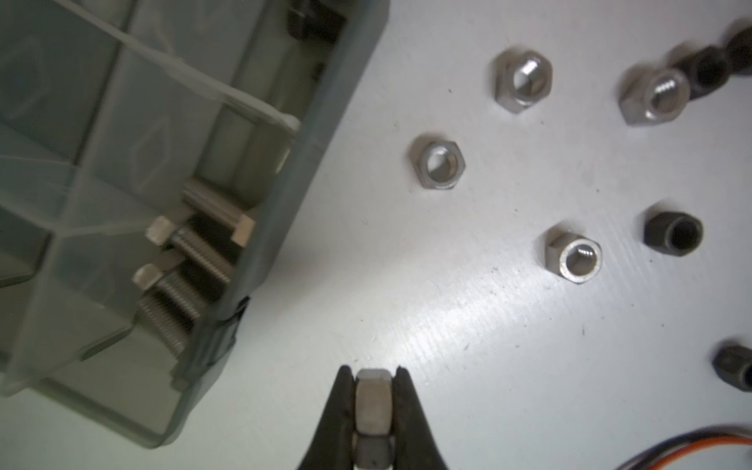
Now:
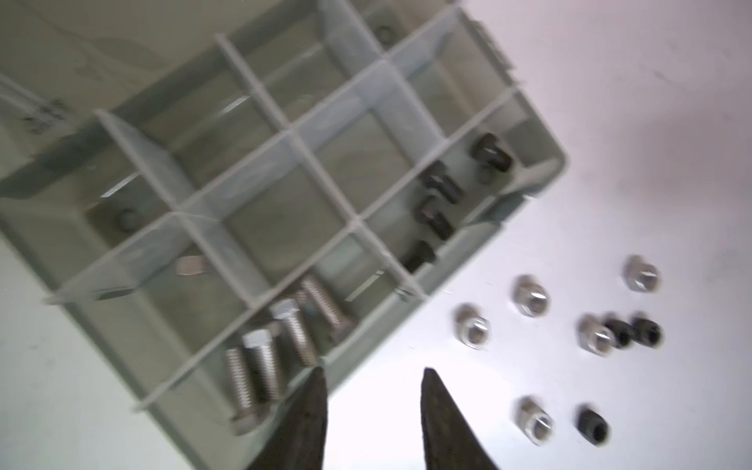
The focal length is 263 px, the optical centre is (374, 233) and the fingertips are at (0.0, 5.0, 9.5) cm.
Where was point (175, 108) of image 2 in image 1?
out of view
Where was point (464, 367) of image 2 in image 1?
[437, 231]
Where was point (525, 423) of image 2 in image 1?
[556, 261]
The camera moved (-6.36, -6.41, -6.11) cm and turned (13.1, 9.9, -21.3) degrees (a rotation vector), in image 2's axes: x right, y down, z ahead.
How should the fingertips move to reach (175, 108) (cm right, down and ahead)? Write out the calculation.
In image 1: out of view, so can't triangulate
Depth ≈ 17.1 cm
Right of the camera ≈ -13.0 cm
Down from the camera ≈ -7.6 cm
From the fingertips = (right, down, depth) − fingertips = (-13.0, -7.6, 17.1) − (0.0, 5.0, 9.5) = (-13.0, -12.6, 7.6) cm
Would the fingertips close on that exact spot? no
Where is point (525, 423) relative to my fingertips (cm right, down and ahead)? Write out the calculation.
In image 1: (556, 261)
Lens distortion: small
Without the rotation = (556, 261) rotated by (-13.1, -9.9, 21.3) degrees = (475, 374)
Disparity in x = 475 − 525 = -50 px
Pixels from centre = 475 − 374 = 101 px
Depth = (focal length × move right − pixels from centre × move ahead) ÷ disparity = (263 × (-6.36) − 101 × (-6.11)) ÷ (-50) = (-1672.68 − (-617.11)) ÷ (-50) = -1055.57 ÷ (-50) = 21.1 cm
Right of the camera ≈ 12.1 cm
Down from the camera ≈ 14.3 cm
From the fingertips = (right, down, depth) − fingertips = (12.1, 14.3, 21.1) − (0.0, 5.0, 9.5) = (12.1, 9.3, 11.6) cm
Would the fingertips close on that exact spot? no
